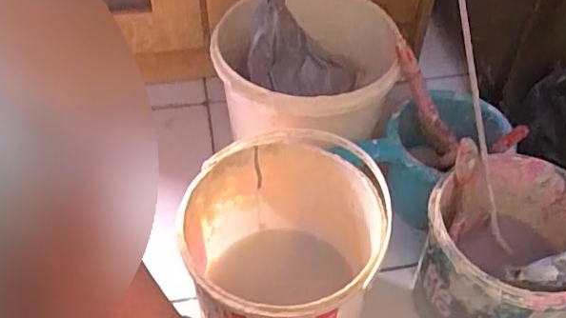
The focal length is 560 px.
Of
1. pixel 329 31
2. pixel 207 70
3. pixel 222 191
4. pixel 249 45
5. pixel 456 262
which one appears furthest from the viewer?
pixel 207 70

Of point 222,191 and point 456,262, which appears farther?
point 222,191

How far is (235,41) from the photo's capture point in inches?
24.23

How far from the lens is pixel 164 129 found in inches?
30.79

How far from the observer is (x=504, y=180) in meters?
0.576

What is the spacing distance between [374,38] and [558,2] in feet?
0.684

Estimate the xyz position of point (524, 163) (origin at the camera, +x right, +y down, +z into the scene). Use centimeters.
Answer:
(24.1, 0.5, 55.2)

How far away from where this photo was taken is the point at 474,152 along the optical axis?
1.703 feet

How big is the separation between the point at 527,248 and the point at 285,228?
0.878 feet

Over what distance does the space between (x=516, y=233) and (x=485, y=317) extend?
0.140 m

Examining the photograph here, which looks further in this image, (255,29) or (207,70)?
(207,70)

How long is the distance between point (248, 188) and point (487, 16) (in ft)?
1.425

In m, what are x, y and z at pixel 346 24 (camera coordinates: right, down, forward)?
(0.075, -0.157, 0.659)

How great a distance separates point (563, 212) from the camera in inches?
22.20

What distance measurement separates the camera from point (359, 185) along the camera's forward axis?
50.9 centimetres

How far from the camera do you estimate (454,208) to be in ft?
1.885

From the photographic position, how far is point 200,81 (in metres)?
0.813

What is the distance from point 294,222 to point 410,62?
21.0cm

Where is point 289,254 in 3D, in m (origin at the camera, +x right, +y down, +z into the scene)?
(0.007, 0.109, 0.631)

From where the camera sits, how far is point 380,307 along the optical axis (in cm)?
59.9

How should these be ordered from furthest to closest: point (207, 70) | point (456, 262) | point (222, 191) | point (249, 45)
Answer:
point (207, 70), point (249, 45), point (222, 191), point (456, 262)

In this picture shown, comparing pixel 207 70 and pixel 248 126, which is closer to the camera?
pixel 248 126

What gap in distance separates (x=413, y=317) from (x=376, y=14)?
0.337 metres
